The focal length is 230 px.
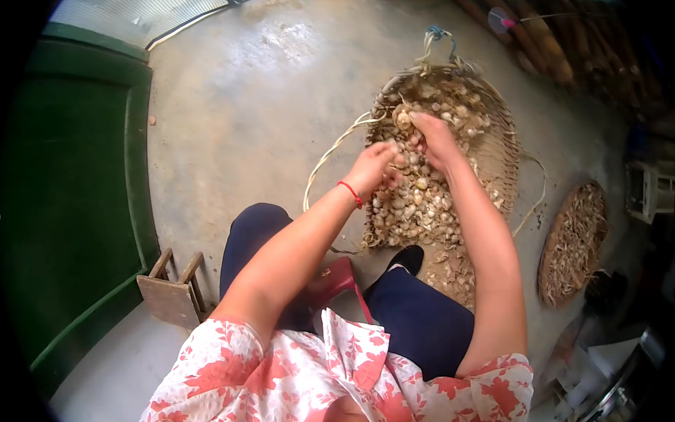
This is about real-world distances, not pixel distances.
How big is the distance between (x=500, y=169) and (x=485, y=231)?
0.33 meters

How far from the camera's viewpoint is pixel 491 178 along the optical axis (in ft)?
1.69

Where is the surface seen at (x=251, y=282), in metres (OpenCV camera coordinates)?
(-0.111, 0.092, 0.270)

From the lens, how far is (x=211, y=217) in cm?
61.0

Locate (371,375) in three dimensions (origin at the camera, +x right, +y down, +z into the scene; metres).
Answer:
(0.035, 0.171, 0.192)

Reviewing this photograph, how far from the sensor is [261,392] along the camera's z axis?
5.96 inches

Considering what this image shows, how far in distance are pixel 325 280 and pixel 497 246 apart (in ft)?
1.14

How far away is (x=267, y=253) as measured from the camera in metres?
0.30

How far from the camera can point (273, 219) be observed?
0.38 m

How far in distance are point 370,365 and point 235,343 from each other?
0.474 ft

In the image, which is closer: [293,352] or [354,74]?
[293,352]

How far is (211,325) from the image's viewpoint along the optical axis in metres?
0.20

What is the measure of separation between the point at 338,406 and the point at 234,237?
0.30m

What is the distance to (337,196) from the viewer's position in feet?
1.13

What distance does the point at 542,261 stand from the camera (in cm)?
56.1

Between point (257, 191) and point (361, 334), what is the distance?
1.557 ft

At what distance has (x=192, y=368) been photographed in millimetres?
135

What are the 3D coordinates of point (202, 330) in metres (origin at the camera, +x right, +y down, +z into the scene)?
(-0.145, 0.127, 0.188)

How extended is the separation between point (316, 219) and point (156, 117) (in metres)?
0.69
